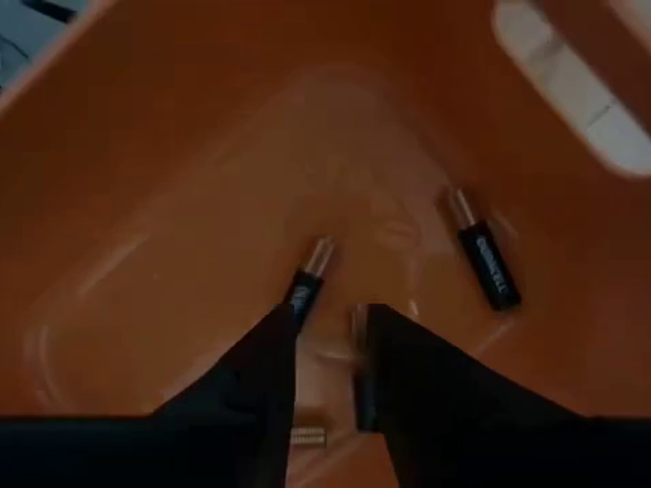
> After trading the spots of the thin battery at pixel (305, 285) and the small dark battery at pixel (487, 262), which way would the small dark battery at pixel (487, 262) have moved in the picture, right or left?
left
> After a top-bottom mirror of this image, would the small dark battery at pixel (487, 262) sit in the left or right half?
right
